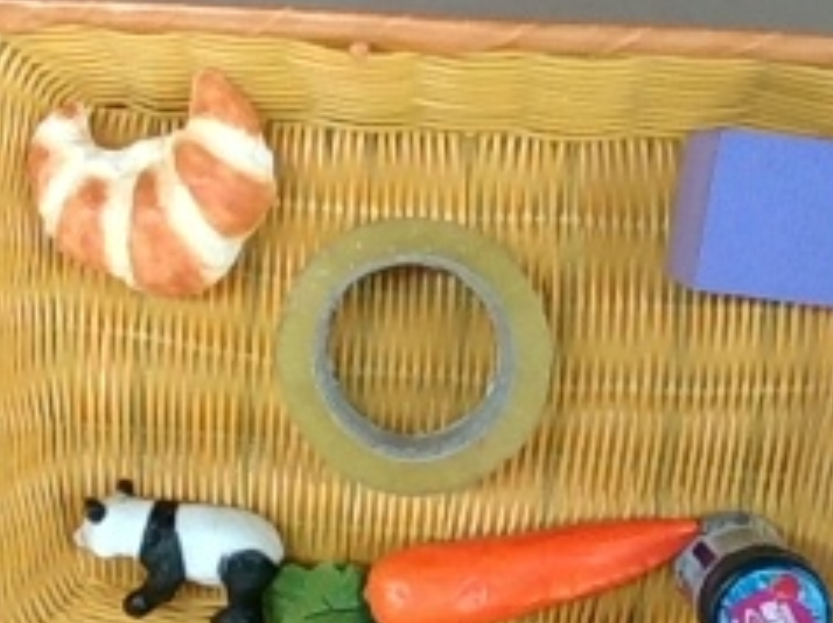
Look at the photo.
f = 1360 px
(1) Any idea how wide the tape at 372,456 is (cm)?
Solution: 11.4 cm.
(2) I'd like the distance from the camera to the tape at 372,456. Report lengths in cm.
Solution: 57.2 cm.
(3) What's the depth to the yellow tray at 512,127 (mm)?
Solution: 565 mm.
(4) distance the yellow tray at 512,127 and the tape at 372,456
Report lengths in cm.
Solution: 14.9 cm.
